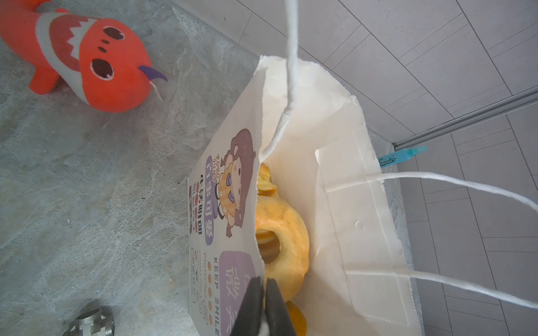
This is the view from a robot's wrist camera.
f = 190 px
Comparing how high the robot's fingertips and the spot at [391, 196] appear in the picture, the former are lower.
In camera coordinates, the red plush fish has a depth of 234 millimetres.
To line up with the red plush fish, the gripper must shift left.
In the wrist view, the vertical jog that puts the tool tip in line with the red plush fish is 115 millimetres up.
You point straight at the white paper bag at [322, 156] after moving 68 millimetres right and 15 millimetres up.
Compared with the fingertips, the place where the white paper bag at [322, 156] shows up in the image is higher.
